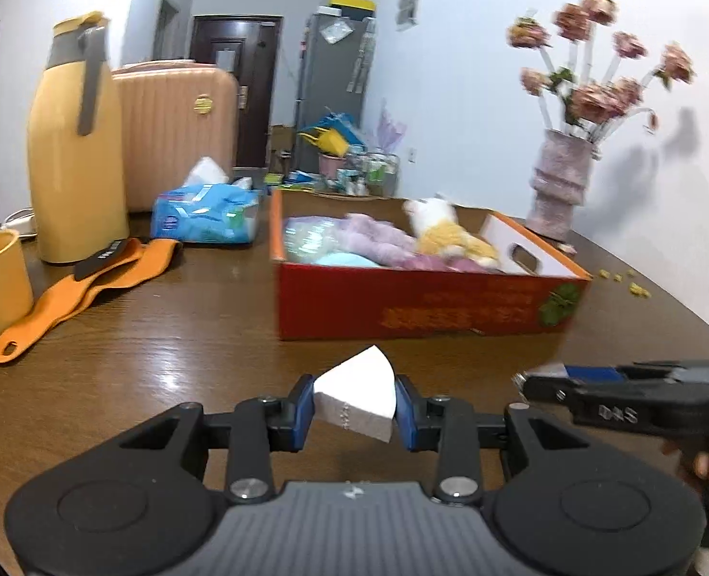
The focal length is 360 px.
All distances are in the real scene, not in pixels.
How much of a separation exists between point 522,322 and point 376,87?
8.993 ft

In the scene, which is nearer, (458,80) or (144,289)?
(144,289)

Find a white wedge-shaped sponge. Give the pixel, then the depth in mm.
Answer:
(357, 398), 128 mm

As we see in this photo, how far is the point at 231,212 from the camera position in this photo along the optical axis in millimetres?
425

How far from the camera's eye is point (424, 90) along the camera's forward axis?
178.7cm

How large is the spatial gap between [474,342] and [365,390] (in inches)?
8.76

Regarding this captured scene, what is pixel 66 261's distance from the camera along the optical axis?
34.1 centimetres

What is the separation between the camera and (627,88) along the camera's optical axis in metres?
0.461

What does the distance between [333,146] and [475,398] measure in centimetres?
260.7

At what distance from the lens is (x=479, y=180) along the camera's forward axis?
1.371m

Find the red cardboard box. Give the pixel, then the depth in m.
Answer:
(420, 306), 0.298 m

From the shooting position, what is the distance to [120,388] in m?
0.211

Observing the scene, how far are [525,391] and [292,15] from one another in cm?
502.8

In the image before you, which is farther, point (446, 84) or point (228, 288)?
point (446, 84)

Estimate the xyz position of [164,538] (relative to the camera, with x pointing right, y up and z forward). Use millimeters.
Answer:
(-30, -40, 41)

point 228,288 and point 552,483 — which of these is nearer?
point 552,483

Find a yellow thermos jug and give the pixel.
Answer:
(77, 148)

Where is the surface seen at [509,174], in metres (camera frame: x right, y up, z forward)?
(0.567, 0.416, 1.184)

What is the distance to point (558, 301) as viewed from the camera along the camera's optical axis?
33.2 cm

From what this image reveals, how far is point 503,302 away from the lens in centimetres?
31.5
